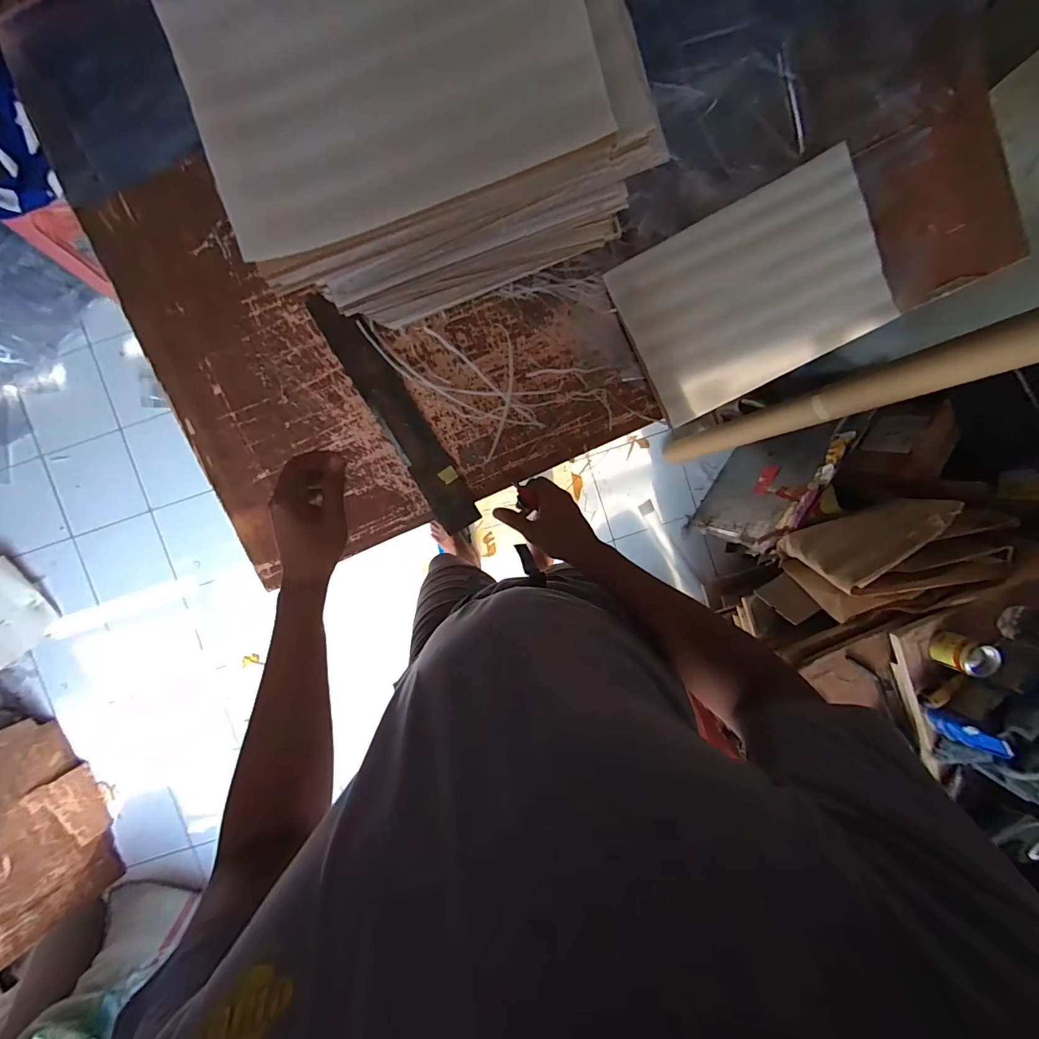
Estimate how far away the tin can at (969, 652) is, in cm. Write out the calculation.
Opposite edges: (929, 643), (1001, 666)
Real span: about 12.2 cm
Apparent span = sqrt((1001 - 929)^2 + (666 - 643)^2) = 76 px
Focal length: about 450 px
Depth = focal length * real span / apparent span = 450 * 12.2 / 76 = 72.2 cm
